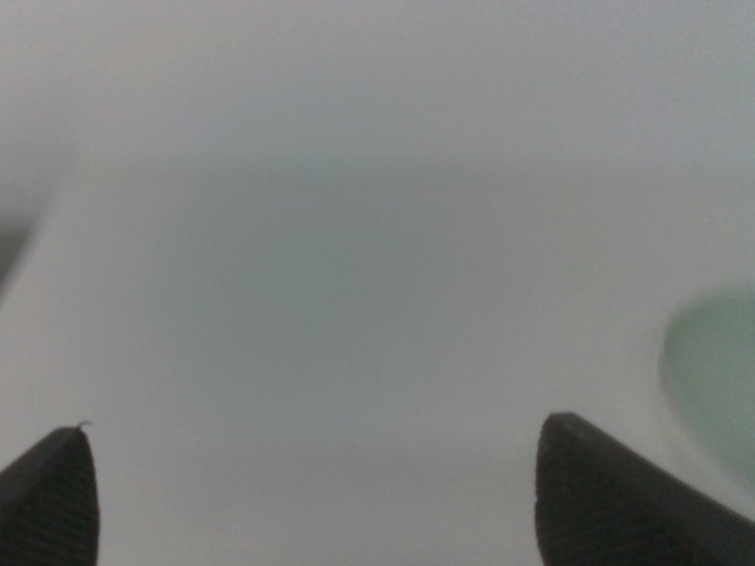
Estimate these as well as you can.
Q: Please estimate how far the green bowl seen at 741,384 lies ahead of the gripper tips along its pointing axis.
A: Moving straight along its axis, the tool tip reaches the level of the green bowl seen at 741,384 after 10.3 inches.
Q: Which direction and how far sideways to align the fingertips with the green bowl seen at 741,384?
A: Compared with the fingertips, the green bowl seen at 741,384 sits off to the side by 9.8 inches to the right.
